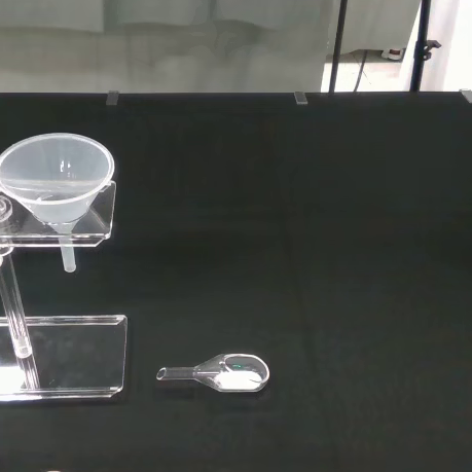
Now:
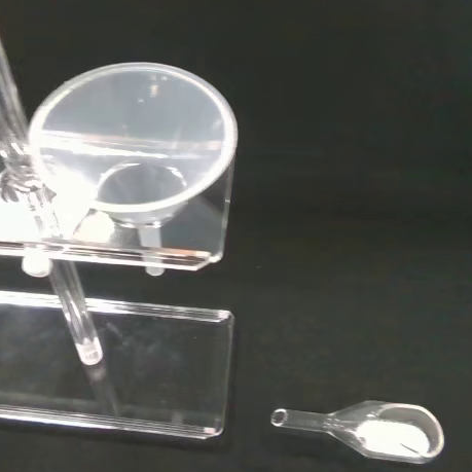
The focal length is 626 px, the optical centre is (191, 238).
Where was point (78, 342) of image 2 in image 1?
[15, 339]
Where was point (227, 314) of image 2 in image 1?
[123, 317]
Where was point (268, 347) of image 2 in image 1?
[153, 336]
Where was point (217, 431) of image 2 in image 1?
[119, 388]
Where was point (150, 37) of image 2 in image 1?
hidden
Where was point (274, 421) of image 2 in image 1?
[158, 376]
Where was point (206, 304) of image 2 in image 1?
[107, 314]
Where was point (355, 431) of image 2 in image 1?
[213, 378]
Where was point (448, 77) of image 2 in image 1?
[272, 162]
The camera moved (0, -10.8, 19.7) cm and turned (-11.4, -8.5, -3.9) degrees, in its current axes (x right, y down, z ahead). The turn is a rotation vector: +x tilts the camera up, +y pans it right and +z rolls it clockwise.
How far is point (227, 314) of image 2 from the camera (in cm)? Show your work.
In image 1: (123, 317)
Lens distortion: small
Without the rotation = (123, 317) rotated by (11.4, 8.5, 3.9) degrees = (216, 190)
Parallax in y = 190 - 314 = -124 px
Pixels from centre = 190 - 238 = -48 px
Depth = (focal length * move down - pixels from centre * move ahead) / parallax = (626 * (-10.8) - (-48) * 19.7) / (-124) = (-6760.8 - (-945.6)) / (-124) = -5815.2 / (-124) = 46.9 cm
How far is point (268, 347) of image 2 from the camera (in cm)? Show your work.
In image 1: (153, 336)
Lens distortion: small
Without the rotation = (153, 336) rotated by (11.4, 8.5, 3.9) degrees = (244, 211)
Parallax in y = 211 - 347 = -136 px
Pixels from centre = 211 - 238 = -27 px
Depth = (focal length * move down - pixels from centre * move ahead) / parallax = (626 * (-10.8) - (-27) * 19.7) / (-136) = (-6760.8 - (-531.9)) / (-136) = -6228.9 / (-136) = 45.8 cm
